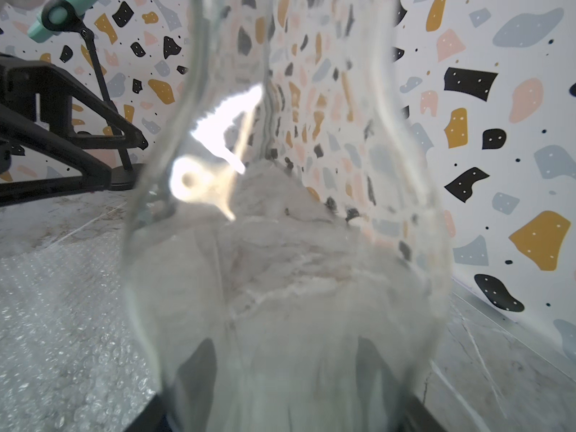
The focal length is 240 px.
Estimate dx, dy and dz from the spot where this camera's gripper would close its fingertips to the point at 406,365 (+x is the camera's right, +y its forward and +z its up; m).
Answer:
(0.107, 0.122, -0.074)

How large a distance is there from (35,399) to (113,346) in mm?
55

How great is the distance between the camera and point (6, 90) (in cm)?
16.0

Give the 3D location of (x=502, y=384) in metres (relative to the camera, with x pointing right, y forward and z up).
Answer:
(0.176, 0.202, -0.129)

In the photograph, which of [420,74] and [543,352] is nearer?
[543,352]

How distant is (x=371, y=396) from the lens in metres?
0.078

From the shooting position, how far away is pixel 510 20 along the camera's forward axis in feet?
0.749

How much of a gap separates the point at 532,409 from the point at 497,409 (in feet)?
0.086

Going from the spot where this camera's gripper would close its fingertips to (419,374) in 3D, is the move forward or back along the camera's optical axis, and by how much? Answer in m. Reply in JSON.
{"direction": "forward", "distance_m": 0.114}

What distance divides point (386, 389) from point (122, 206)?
493 mm

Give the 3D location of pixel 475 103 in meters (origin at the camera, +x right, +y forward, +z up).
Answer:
(0.203, 0.266, 0.114)

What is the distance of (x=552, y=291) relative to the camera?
243mm

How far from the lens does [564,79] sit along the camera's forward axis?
0.683 feet

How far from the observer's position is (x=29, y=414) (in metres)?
0.177

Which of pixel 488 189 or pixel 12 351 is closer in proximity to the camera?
pixel 12 351

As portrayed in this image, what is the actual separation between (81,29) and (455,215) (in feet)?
2.110

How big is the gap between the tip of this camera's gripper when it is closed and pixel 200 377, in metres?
0.032

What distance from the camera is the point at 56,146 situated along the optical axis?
137mm

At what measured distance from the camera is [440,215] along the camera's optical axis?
1.072ft

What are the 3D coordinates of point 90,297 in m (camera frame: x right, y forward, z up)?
(-0.221, 0.267, -0.085)

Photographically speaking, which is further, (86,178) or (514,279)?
(514,279)

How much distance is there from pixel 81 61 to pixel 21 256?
427mm

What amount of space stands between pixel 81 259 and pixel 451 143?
1.618ft

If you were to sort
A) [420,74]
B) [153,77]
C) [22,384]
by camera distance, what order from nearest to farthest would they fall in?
1. [22,384]
2. [420,74]
3. [153,77]

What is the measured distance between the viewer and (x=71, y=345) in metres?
0.221

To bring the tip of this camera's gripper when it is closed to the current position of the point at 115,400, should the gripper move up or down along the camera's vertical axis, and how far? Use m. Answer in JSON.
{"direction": "down", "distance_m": 0.084}

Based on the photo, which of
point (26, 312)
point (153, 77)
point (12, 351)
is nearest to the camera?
point (12, 351)
